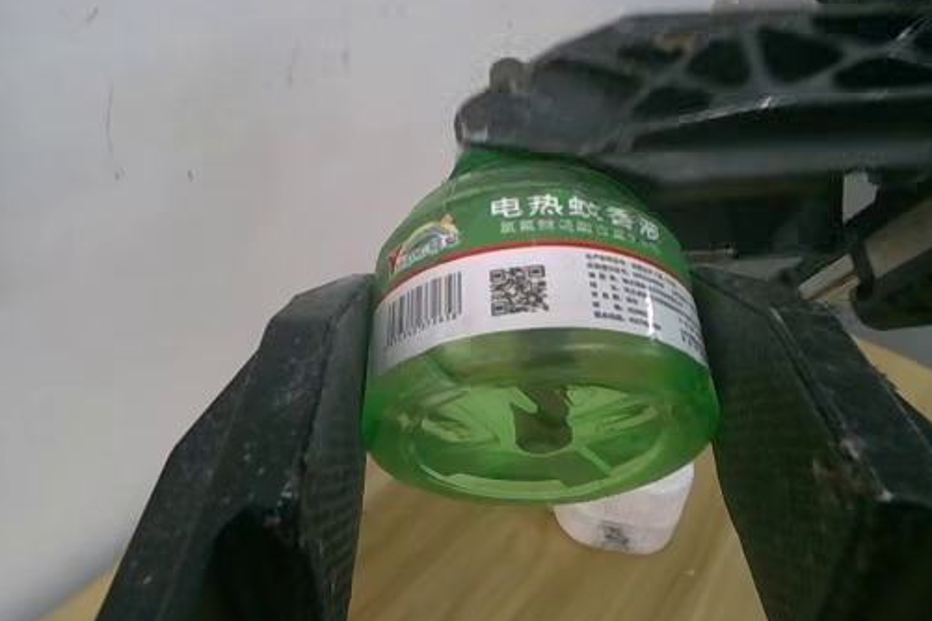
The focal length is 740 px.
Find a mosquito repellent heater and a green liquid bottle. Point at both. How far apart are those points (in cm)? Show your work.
Mosquito repellent heater: pixel (627, 512), depth: about 32.4 cm
Green liquid bottle: pixel (540, 354), depth: about 7.4 cm
Gap across the image: about 12.6 cm
Depth gap = 32.4 - 7.4 = 25.0 cm
Distance = sqrt(gap across the image^2 + depth gap^2) = sqrt(12.6^2 + 25.0^2) = 28.0 cm
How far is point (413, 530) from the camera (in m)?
0.328
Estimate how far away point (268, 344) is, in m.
0.077
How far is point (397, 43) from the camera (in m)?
0.348
